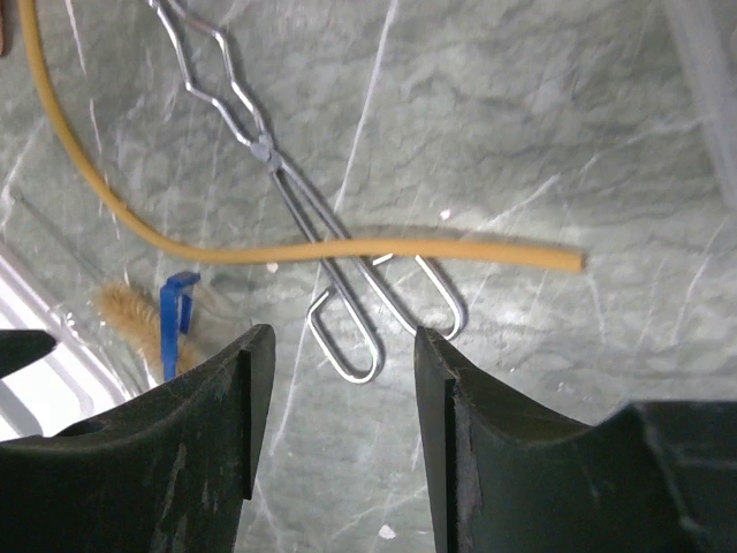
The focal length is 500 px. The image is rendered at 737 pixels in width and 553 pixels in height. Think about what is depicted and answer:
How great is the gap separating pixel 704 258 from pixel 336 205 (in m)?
0.15

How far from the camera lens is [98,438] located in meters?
0.06

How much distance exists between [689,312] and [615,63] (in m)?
0.09

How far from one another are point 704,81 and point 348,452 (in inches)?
8.98

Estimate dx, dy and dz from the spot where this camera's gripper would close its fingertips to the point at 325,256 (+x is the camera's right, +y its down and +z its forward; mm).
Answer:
(-13, -28, 87)

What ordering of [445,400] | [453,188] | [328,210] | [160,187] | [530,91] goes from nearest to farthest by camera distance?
[445,400]
[530,91]
[453,188]
[328,210]
[160,187]

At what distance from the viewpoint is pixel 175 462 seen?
0.229 feet

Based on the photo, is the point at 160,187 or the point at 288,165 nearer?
the point at 288,165

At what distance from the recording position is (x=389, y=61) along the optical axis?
20.3cm

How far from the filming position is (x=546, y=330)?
0.673ft

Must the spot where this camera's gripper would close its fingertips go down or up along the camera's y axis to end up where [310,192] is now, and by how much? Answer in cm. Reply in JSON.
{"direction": "up", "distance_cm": 5.7}

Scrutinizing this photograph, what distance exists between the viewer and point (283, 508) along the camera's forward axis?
1.017 ft

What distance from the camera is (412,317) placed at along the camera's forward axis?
23.1 centimetres

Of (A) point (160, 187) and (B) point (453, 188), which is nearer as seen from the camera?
(B) point (453, 188)

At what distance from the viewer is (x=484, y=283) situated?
0.693 ft

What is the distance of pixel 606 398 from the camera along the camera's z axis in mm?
202

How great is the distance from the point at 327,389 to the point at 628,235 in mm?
163

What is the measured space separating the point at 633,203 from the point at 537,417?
13.1 cm

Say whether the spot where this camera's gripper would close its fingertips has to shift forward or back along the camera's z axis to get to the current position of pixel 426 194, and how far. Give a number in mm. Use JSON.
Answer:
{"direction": "forward", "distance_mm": 62}

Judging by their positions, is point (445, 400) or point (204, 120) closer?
point (445, 400)

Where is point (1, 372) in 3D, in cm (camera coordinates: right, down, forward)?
(-16.3, 4.3, 21.9)

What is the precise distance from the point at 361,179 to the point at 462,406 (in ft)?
0.51

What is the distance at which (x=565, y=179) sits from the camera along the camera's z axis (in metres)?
0.19

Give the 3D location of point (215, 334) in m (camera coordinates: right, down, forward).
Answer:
(-0.090, 0.034, 0.292)

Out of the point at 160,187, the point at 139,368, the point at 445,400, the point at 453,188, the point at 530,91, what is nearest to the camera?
the point at 445,400

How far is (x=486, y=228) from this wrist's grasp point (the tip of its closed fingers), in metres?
0.09

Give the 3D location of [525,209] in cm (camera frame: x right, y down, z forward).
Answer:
(6.1, -2.6, 19.5)
